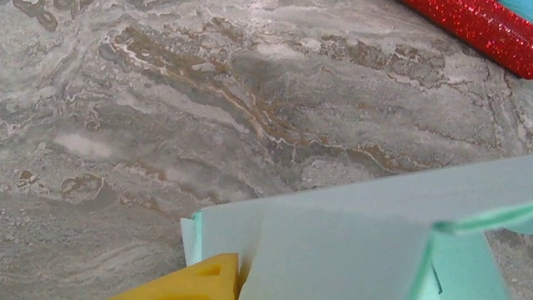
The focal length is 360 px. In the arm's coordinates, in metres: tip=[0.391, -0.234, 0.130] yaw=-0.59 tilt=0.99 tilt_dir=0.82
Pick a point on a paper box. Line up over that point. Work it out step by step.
Paper box: at (393, 270)
Spot straight below the gripper: (248, 275)
Error right in the picture ≈ 0.007 m
Error up in the picture ≈ -0.007 m
Picture right, in the arm's axes = (cos(yaw), sin(yaw)) = (cos(-0.59), sin(-0.59)) = (0.831, -0.556)
Picture up, in the arm's axes = (-sin(yaw), cos(yaw)) = (0.556, 0.831)
Move = error right · picture right + error up · picture up = 0.007 · (0.831, -0.556) + (-0.007) · (0.556, 0.831) = (0.002, -0.010) m
New position = tip + move = (0.391, -0.234) + (0.002, -0.010) = (0.393, -0.244) m
Length of the move = √(0.002² + (-0.010)²) = 0.010 m
Lined up to begin with (within 0.02 m)? 0.010 < 0.02, so yes
